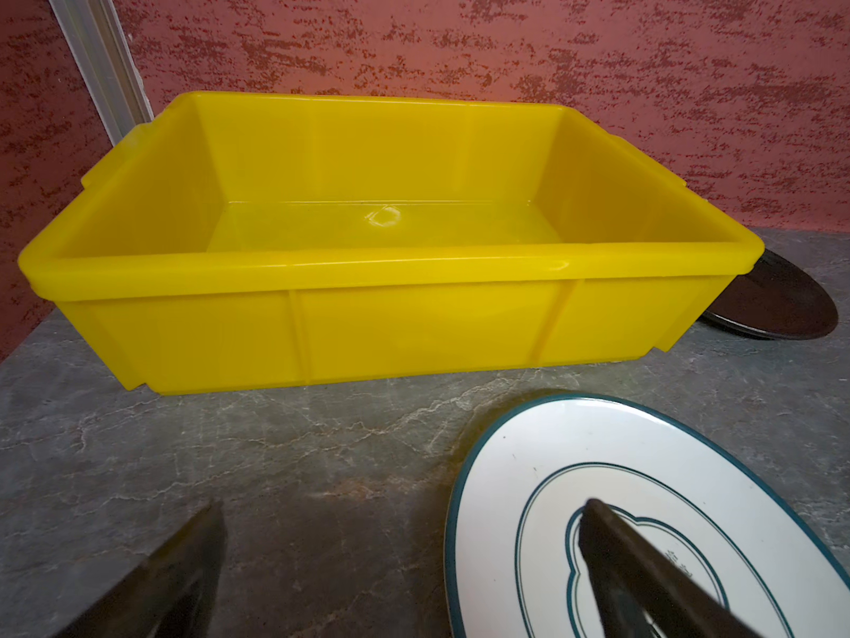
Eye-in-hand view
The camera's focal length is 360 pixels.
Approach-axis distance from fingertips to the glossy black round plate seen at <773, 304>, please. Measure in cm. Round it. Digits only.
22
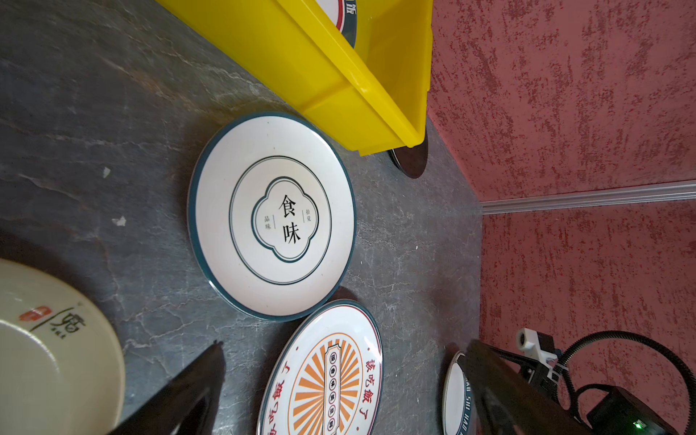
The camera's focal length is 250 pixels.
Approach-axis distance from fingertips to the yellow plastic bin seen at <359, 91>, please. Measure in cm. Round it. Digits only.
17
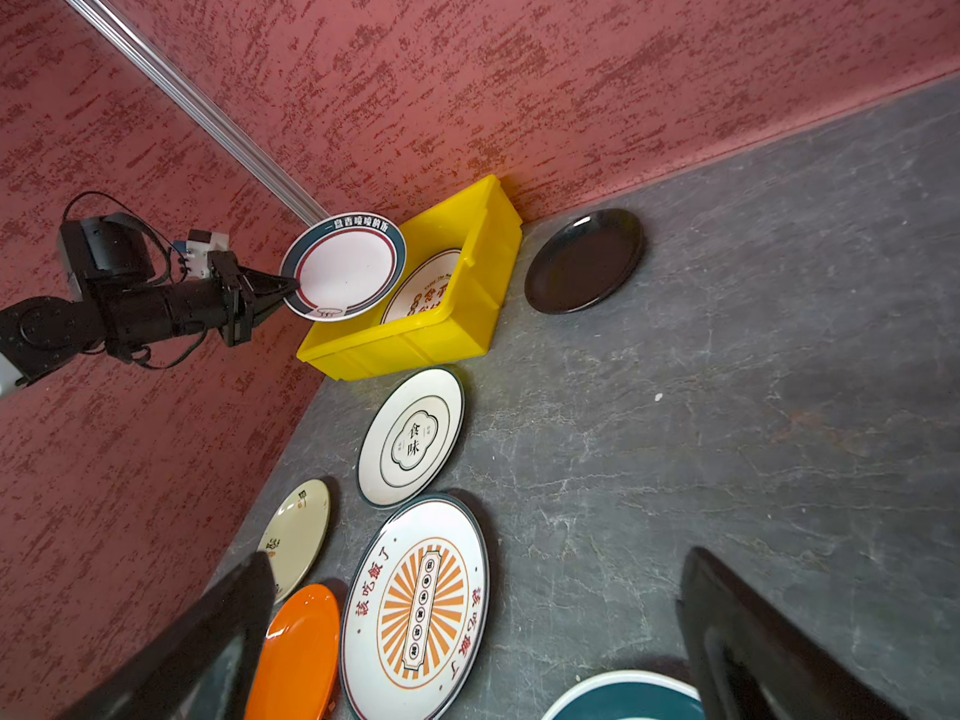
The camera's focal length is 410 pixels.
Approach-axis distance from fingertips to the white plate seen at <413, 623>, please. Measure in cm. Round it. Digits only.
16
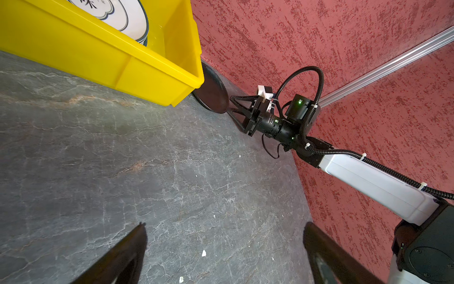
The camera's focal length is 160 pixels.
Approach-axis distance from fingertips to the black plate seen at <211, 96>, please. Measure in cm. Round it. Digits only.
39
